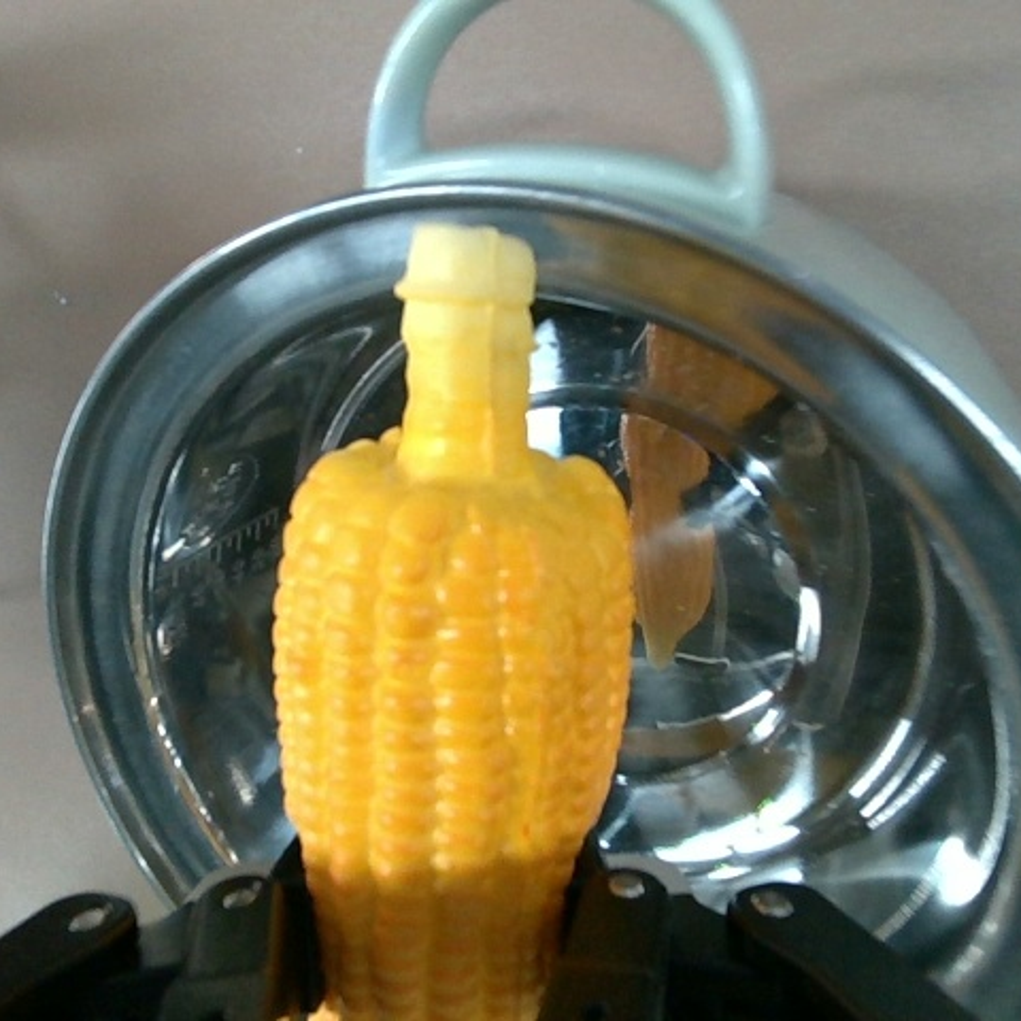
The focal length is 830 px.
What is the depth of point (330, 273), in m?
0.152
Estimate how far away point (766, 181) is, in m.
0.239
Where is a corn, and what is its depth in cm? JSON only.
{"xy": [454, 600], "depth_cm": 10.4}
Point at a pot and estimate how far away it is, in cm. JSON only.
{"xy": [909, 717], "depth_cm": 24.2}
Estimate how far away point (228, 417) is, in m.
0.188
